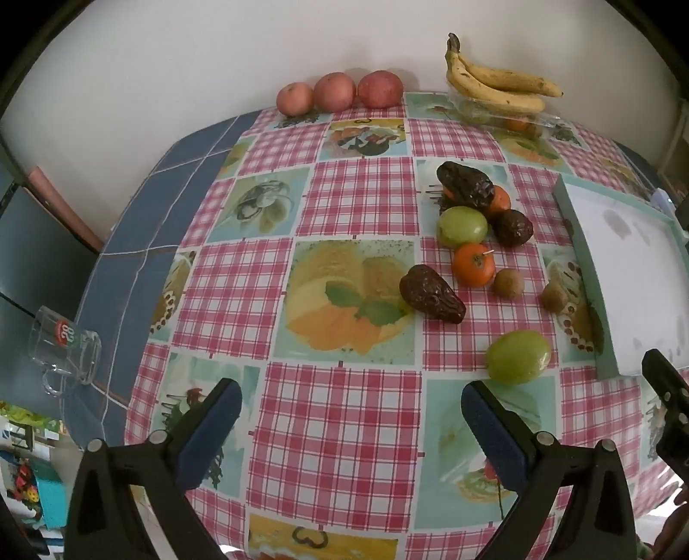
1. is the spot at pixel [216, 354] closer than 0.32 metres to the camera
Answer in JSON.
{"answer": true}
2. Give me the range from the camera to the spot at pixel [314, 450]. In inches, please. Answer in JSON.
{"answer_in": 6.6}
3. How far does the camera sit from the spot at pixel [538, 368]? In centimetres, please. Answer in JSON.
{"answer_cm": 14.3}
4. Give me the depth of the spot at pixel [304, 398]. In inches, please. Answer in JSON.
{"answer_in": 7.4}
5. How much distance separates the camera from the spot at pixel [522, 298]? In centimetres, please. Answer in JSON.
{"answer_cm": 19.3}
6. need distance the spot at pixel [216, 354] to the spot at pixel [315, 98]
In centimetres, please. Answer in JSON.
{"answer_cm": 42.3}
